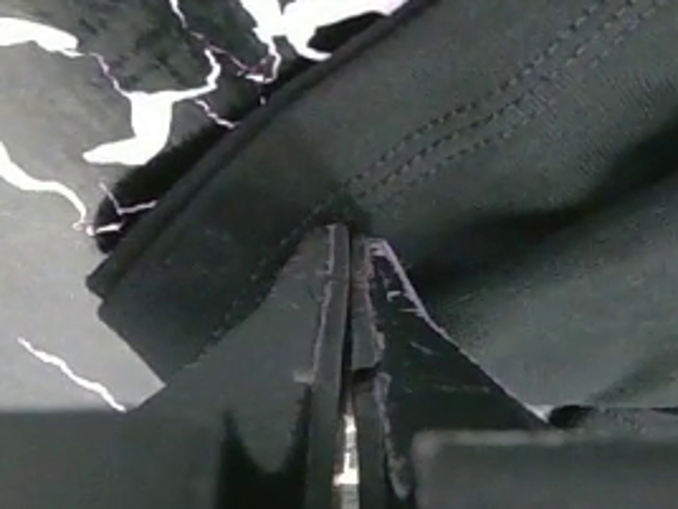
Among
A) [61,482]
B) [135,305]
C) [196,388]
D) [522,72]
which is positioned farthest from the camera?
[135,305]

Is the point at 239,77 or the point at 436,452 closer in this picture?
the point at 436,452

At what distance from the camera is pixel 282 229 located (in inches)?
5.80

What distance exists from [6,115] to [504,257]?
0.248 feet

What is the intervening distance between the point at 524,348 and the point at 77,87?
0.079 meters

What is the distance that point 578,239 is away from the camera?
0.146 metres

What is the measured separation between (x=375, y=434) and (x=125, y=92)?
7.6 cm

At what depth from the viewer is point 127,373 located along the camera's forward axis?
17.5 cm

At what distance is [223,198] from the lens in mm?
144

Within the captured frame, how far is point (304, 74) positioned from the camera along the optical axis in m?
0.137

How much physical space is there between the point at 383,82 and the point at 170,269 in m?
0.044

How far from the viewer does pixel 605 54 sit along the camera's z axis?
132 millimetres

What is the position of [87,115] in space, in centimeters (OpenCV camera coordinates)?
(-3.6, -2.0, 13.9)

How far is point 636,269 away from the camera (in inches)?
5.74

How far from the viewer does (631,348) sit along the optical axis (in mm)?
160

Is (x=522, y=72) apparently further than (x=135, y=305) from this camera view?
No

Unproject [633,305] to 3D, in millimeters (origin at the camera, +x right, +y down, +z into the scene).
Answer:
(45, 8, 152)

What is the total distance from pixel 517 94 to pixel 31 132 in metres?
0.069

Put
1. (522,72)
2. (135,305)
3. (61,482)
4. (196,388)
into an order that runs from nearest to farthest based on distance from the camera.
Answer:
(61,482) < (196,388) < (522,72) < (135,305)

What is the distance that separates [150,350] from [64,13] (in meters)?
0.057

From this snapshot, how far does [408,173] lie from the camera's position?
0.142 metres

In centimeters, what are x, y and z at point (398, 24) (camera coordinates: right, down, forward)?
(0.8, -3.1, 13.0)

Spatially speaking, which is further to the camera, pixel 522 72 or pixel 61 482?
pixel 522 72
